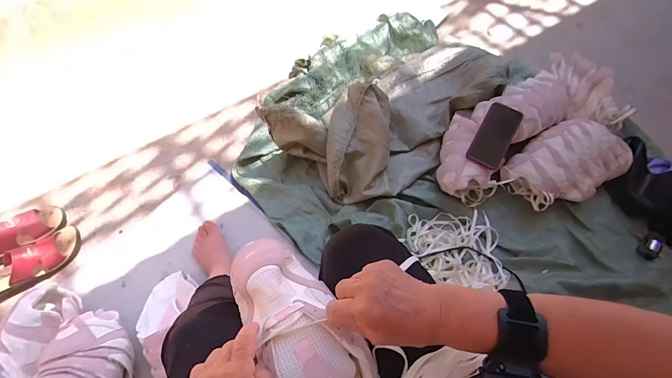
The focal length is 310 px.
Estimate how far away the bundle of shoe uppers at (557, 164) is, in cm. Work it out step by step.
Edges: (515, 194), (608, 129)
Actual span ~ 32.0 cm
Span in pixels = sqrt((608 - 515)**2 + (194 - 129)**2) = 113 px
Depth = focal length * actual span / span in pixels = 310 * 32.0 / 113 = 87.8 cm
